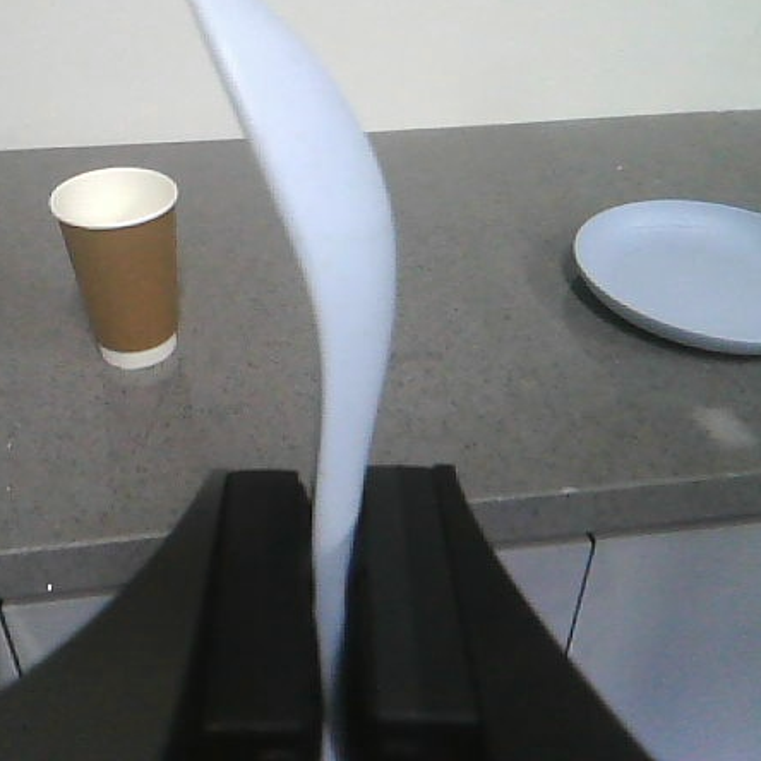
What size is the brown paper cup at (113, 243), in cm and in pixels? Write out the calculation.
Real size ≈ 14.6 cm
Opposite edges: (113, 168), (113, 364)
Size in pixels = 364 - 168 = 196 px
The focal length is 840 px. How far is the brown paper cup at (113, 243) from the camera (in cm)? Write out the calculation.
Depth = focal length × real size / size in pixels = 840 × 14.6 / 196 = 62.6 cm
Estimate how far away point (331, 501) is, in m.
0.11
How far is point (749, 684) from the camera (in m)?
0.70
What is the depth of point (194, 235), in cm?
81.1
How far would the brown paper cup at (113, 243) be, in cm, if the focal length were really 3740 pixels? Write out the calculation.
Depth = focal length × real size / size in pixels = 3740 × 14.6 / 196 = 278.6 cm
